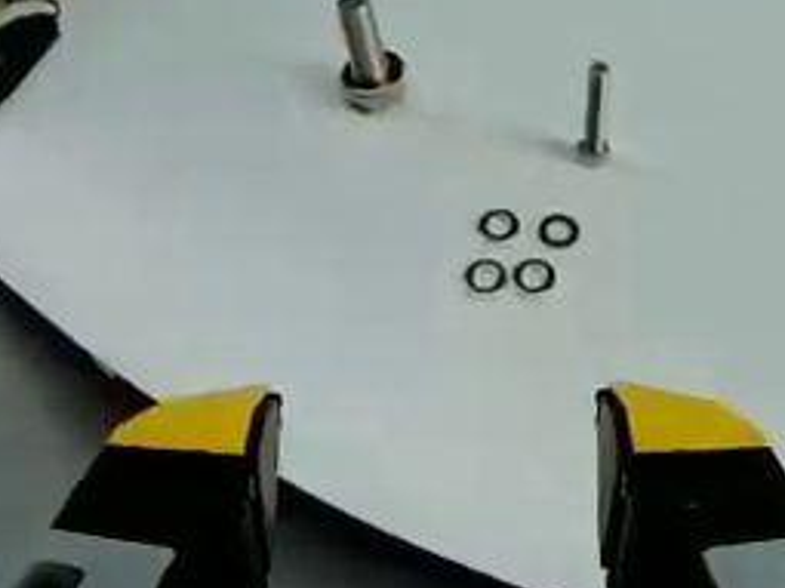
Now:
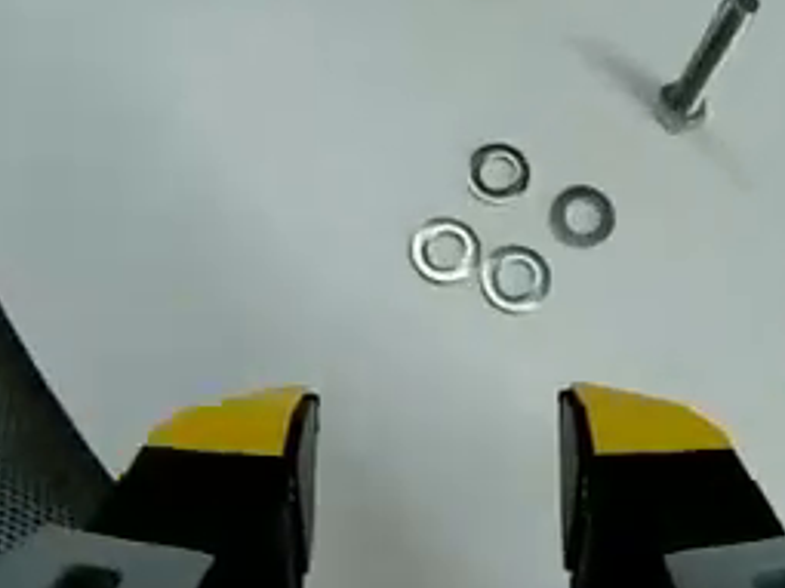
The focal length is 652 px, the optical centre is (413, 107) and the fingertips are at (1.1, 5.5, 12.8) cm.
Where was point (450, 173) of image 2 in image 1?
[469, 237]
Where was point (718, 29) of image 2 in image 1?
[594, 94]
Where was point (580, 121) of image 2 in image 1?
[533, 180]
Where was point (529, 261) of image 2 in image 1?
[537, 266]
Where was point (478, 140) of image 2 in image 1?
[478, 213]
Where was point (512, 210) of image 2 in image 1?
[515, 242]
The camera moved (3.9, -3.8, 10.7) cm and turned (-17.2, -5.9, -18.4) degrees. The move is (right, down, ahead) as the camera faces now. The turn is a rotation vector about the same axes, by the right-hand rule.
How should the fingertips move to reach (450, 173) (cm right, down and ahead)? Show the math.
In image 1: (469, 237)
Lens distortion: small
Without the rotation = (469, 237) rotated by (17.2, 5.9, 18.4) degrees = (523, 65)
Disparity in y = 65 − 173 = -108 px
Pixels from centre = 65 − 107 = -42 px
Depth = (focal length × move down − pixels from centre × move ahead) ÷ disparity = (652 × (-3.8) − (-42) × 10.7) ÷ (-108) = (-2477.6 − (-449.4)) ÷ (-108) = -2028.2 ÷ (-108) = 18.8 cm
Right of the camera = (x − centre x) × depth ÷ focal length = (450 − 413) × 18.8 ÷ 652 = 1.1 cm
Down from the camera = (y − centre y) × depth ÷ focal length = (173 − 107) × 18.8 ÷ 652 = 1.9 cm
From the fingertips = (right, down, depth) − fingertips = (1.1, 1.9, 18.8) − (1.1, 5.5, 12.8) = (0.0, -3.6, 6.0) cm
Between the fingers? no
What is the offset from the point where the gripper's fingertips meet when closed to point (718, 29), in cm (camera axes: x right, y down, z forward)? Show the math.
In image 1: (594, 94)
Lens distortion: too large to triangulate
Depth ≈ 16.0 cm
Right of the camera ≈ 8.2 cm
Down from the camera ≈ -2.1 cm
From the fingertips = (right, down, depth) − fingertips = (8.2, -2.1, 16.0) − (1.1, 5.5, 12.8) = (7.1, -7.6, 3.2) cm
Between the fingers? no
